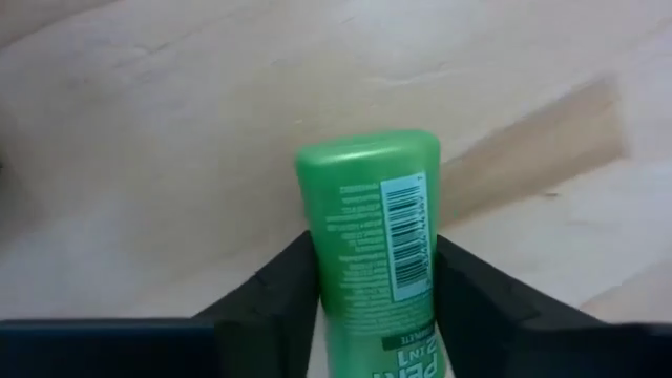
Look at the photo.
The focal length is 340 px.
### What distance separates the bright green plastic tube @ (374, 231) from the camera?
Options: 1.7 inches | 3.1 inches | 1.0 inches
3.1 inches

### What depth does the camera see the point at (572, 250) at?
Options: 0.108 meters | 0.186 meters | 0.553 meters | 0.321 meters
0.108 meters

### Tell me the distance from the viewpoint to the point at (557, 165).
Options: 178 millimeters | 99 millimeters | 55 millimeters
99 millimeters

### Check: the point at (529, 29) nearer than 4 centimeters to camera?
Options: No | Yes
No

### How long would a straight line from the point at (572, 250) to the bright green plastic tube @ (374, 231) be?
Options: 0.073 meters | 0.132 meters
0.073 meters

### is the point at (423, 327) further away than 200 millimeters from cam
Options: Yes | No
No

